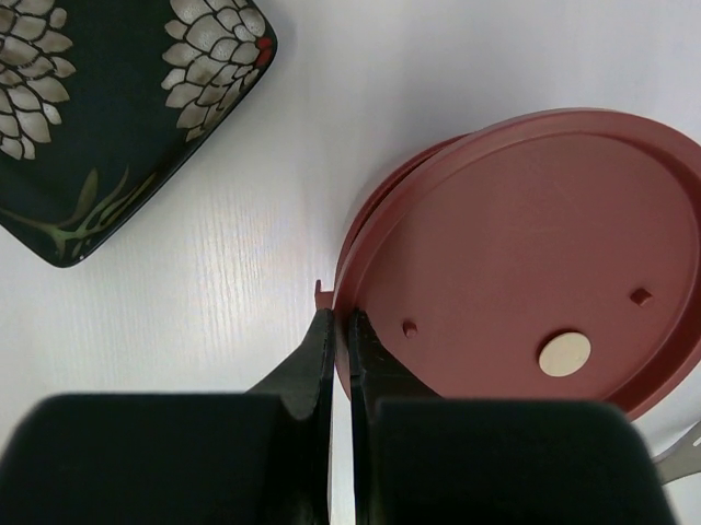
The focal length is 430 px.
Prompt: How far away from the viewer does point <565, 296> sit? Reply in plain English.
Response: Judging by eye, point <565, 296> is 15.7 cm from the camera.

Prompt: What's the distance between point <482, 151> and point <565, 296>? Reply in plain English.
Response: The estimated distance from point <565, 296> to point <482, 151> is 6.9 cm.

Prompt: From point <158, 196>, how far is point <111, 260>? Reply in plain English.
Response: The distance of point <158, 196> from point <111, 260> is about 5.5 cm.

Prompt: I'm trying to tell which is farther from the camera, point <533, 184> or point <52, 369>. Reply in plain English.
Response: Comparing point <52, 369> and point <533, 184>, the more distant object is point <52, 369>.

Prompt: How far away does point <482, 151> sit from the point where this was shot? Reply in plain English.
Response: The photo places point <482, 151> at a depth of 12.3 cm.

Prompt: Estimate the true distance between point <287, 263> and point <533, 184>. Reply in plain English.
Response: The segment joining point <287, 263> and point <533, 184> has a length of 17.7 cm.

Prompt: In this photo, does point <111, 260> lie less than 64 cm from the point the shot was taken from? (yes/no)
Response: Yes

